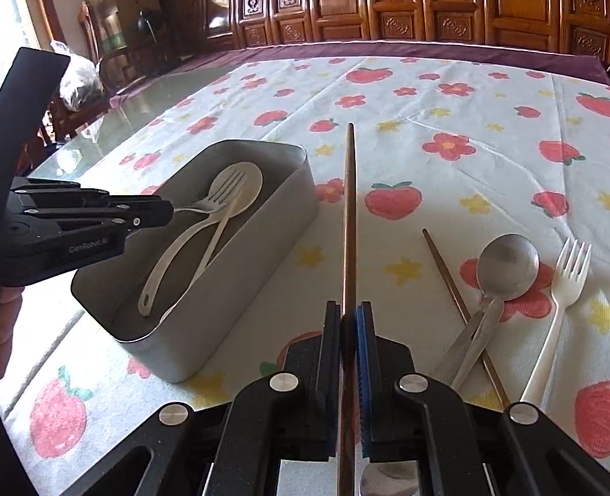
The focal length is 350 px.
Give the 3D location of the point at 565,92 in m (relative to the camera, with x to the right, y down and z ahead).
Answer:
(0.384, -0.230, 0.383)

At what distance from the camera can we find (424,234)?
10.25 inches

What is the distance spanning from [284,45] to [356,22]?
336 millimetres

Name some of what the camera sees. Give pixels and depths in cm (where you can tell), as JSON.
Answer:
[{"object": "tabletop", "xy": [463, 115], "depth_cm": 37.9}, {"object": "chopstick", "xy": [348, 207]}]

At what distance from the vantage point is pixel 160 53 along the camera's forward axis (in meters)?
1.603

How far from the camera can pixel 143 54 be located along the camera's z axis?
5.108ft

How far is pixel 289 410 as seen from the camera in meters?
0.077

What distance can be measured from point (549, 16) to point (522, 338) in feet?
3.834

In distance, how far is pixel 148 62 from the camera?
159.2cm

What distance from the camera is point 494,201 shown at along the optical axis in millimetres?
266

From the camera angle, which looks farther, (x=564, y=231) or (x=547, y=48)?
(x=547, y=48)

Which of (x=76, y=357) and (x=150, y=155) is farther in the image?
(x=150, y=155)

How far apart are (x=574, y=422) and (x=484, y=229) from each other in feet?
0.530

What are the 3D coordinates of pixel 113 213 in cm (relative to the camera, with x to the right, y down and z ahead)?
(-11.2, -1.8, 18.4)

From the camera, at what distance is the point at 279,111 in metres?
0.496

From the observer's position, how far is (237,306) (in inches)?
9.51

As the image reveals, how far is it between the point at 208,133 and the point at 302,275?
1.108 ft

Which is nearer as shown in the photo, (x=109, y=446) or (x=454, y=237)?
(x=109, y=446)
